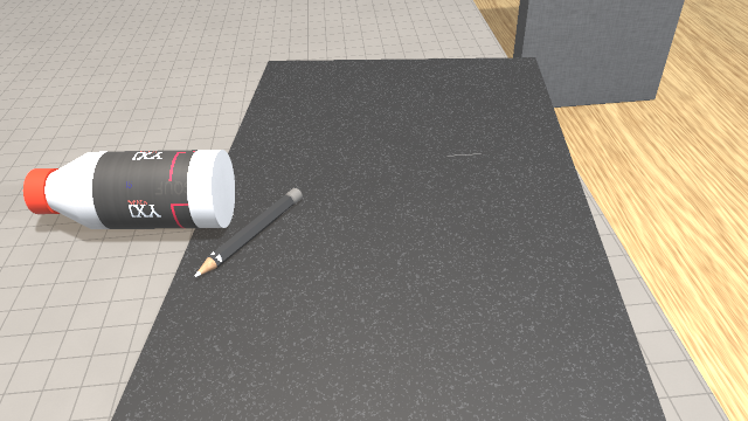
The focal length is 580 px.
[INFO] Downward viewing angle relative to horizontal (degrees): 40
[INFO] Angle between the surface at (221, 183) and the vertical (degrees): 0
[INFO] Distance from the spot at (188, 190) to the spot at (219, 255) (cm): 4.4
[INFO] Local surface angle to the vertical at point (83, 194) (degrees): 32
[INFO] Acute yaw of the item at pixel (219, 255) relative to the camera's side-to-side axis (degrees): 55
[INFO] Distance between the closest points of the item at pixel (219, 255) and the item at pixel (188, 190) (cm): 1.0
